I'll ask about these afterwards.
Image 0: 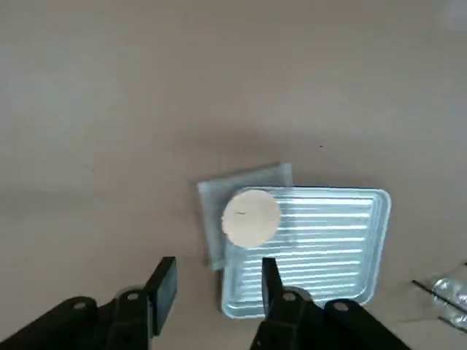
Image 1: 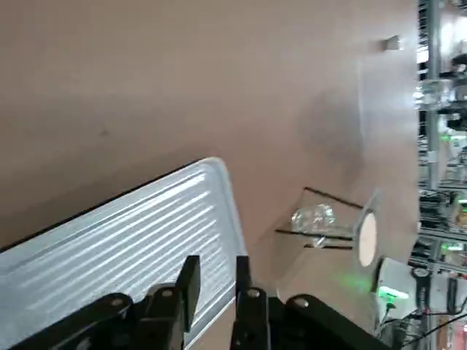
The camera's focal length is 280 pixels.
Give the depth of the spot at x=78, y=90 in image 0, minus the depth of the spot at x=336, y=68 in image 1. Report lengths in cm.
-29.0 cm
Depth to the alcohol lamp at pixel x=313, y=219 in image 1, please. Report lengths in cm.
50.5 cm
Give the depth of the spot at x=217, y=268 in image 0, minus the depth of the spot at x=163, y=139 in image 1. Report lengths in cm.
9.7 cm
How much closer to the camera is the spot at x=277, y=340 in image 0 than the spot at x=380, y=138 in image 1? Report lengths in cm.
78.7 cm
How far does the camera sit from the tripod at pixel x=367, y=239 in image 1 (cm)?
48.1 cm
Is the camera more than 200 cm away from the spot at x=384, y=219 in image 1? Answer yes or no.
no
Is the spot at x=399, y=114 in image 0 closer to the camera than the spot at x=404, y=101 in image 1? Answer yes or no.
yes
